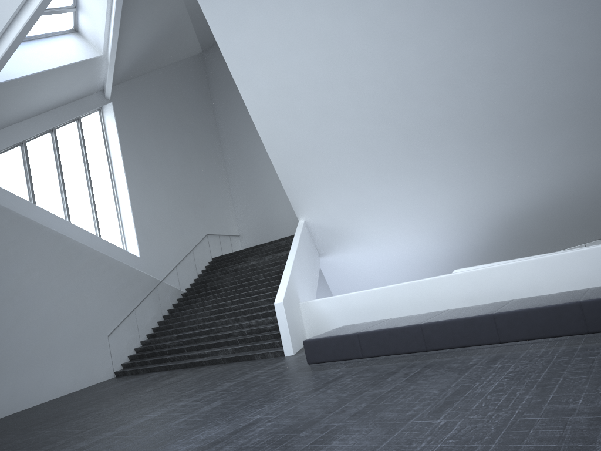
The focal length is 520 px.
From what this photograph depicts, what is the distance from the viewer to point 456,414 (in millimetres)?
5110

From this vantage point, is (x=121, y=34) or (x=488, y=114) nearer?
(x=488, y=114)

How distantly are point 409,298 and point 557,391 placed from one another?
7163 mm

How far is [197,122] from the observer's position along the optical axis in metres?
25.4

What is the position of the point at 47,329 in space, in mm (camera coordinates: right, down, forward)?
(-6813, 2787, 14003)

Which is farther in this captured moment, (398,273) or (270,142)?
(398,273)

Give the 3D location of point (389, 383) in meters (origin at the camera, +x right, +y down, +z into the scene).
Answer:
(1.21, 2.15, 7.08)

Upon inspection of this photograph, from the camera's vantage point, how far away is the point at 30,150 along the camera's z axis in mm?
15748

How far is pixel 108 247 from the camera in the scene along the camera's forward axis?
56.1 feet

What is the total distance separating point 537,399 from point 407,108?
8.52 metres

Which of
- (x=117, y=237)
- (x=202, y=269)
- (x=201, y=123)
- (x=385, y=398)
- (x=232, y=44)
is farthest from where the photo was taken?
(x=201, y=123)

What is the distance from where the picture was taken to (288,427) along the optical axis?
598 centimetres

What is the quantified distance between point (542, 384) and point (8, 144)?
46.8ft

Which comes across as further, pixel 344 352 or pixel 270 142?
pixel 270 142

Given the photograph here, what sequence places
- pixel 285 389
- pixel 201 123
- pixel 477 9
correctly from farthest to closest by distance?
1. pixel 201 123
2. pixel 477 9
3. pixel 285 389

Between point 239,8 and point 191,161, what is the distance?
12.8m

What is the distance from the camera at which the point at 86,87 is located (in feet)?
56.4

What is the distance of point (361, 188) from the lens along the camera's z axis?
15.5 meters

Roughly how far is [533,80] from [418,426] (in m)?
8.19

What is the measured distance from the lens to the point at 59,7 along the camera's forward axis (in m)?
14.1

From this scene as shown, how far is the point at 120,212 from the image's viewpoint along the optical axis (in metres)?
18.9

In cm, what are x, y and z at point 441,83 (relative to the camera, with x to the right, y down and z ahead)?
(308, -310, 1140)

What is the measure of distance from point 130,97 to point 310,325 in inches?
480
